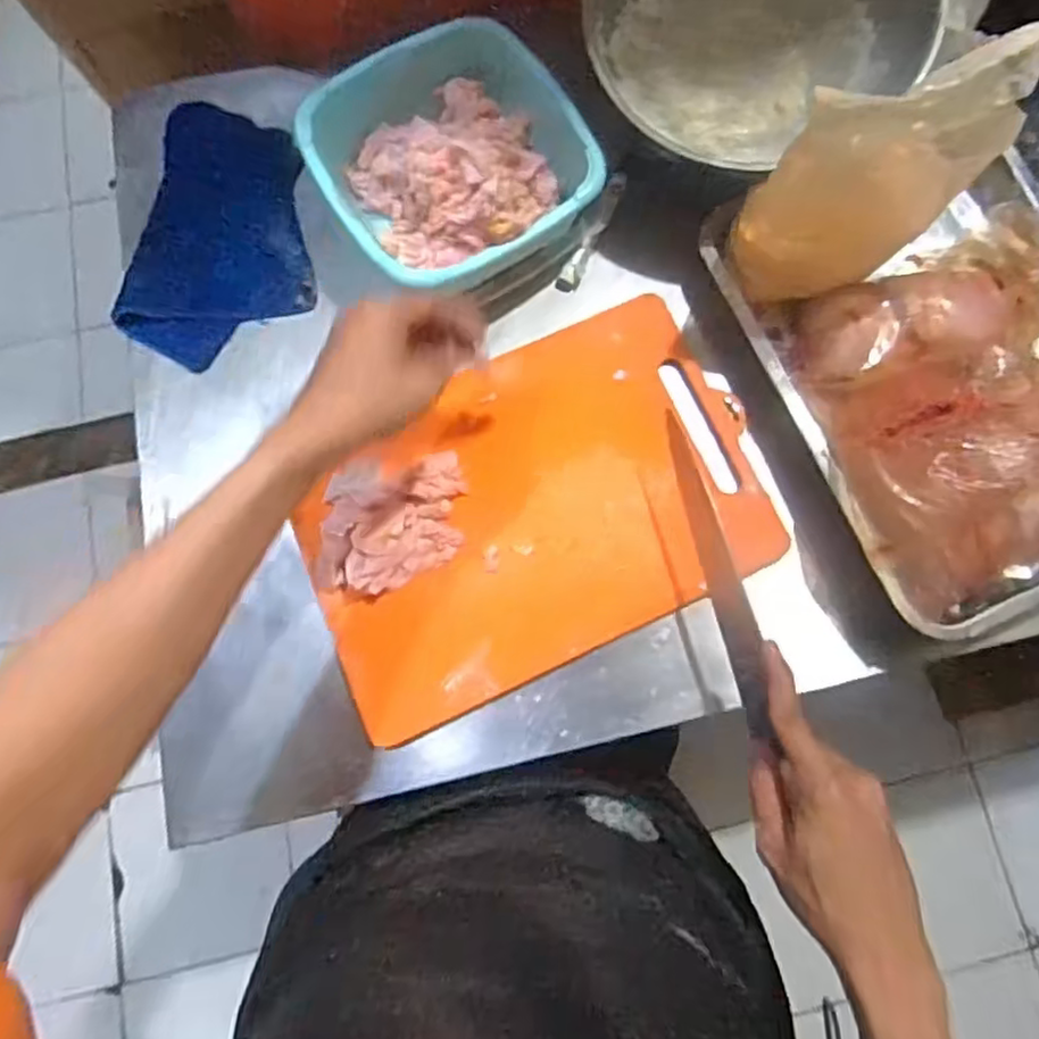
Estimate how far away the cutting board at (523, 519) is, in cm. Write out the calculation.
Edges: (324, 613), (733, 413)
Actual span ≈ 36.1 cm
Span in the image = √((733 - 324)² + (613 - 413)²) = 455 px
Focal length ≈ 750 px
Distance = focal length × actual span / span in the image = 750 × 36.1 / 455 = 59.5 cm
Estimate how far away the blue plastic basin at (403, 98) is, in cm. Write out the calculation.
Edges: (335, 222), (564, 90)
Actual span ≈ 21.8 cm
Span in the image = √((564 - 335)² + (222 - 90)²) = 264 px
Distance = focal length × actual span / span in the image = 750 × 21.8 / 264 = 61.9 cm
